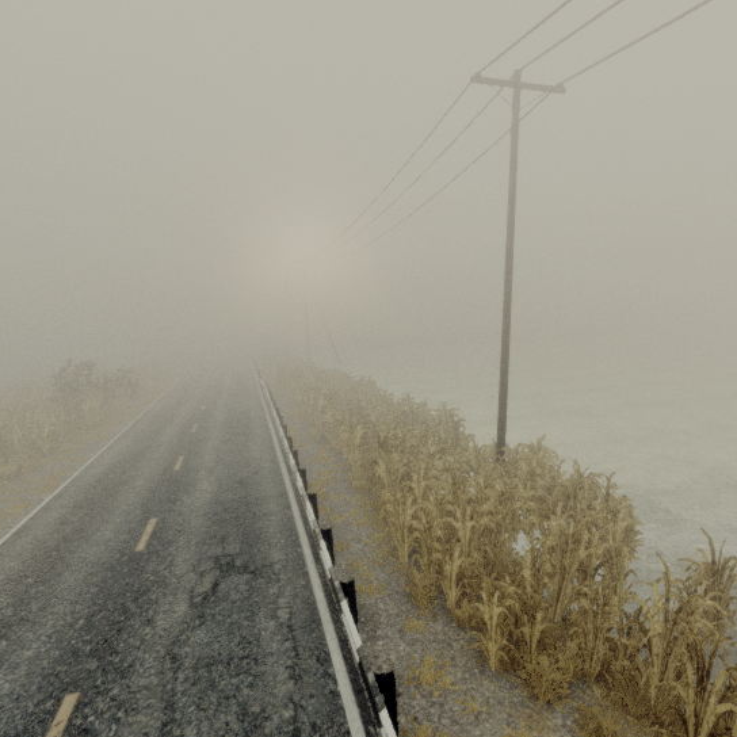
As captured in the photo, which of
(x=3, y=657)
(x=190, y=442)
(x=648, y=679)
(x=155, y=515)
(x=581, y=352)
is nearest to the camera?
(x=648, y=679)

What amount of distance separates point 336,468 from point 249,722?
10.1 metres

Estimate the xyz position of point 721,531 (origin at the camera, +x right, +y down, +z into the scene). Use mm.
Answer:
(8590, 3989, 10111)

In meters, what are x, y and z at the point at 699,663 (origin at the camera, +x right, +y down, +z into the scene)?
(3.51, 3.13, 4.41)

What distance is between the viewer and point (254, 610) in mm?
7888

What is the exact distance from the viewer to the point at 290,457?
14.1 metres

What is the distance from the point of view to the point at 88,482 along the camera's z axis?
15423 millimetres

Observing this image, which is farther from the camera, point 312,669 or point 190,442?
point 190,442

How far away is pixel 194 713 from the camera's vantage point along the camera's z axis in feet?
19.2

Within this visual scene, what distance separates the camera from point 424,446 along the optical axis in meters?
14.4

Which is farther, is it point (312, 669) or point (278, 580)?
point (278, 580)

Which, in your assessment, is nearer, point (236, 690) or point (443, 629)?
point (236, 690)

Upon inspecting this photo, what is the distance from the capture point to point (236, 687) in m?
6.23

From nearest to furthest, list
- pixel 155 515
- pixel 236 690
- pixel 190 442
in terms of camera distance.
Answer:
1. pixel 236 690
2. pixel 155 515
3. pixel 190 442

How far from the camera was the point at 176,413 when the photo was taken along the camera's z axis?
26378mm

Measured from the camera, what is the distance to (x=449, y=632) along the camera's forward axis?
7.23 m

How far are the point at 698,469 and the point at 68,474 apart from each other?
22820 mm

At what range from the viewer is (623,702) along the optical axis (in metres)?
5.59

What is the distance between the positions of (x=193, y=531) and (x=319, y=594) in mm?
4374

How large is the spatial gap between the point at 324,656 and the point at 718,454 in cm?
1647
